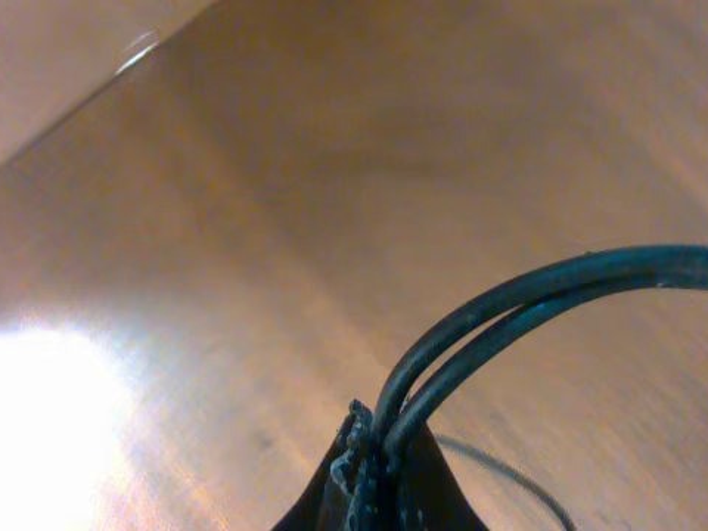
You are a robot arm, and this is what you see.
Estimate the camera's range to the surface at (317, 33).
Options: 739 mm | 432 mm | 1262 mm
432 mm
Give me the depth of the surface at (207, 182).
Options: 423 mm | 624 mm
423 mm
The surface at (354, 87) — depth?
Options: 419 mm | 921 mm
419 mm
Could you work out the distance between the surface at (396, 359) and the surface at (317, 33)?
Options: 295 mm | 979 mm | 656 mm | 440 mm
295 mm
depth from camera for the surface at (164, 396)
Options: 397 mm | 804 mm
397 mm
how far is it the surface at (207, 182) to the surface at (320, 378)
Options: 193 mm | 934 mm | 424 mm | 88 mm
193 mm
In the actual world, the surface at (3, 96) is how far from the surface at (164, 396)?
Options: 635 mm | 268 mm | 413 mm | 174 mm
268 mm
